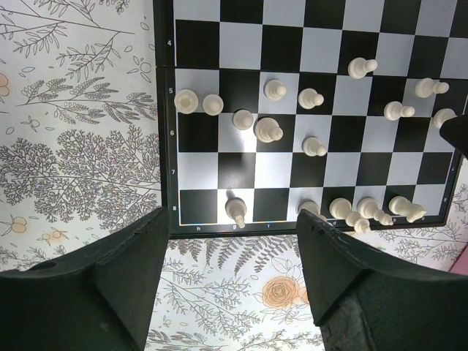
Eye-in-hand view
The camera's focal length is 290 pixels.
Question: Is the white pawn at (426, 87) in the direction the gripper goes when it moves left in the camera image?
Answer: no

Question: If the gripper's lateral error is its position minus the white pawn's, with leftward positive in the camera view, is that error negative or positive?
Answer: positive

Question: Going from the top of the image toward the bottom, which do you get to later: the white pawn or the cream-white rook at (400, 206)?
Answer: the cream-white rook

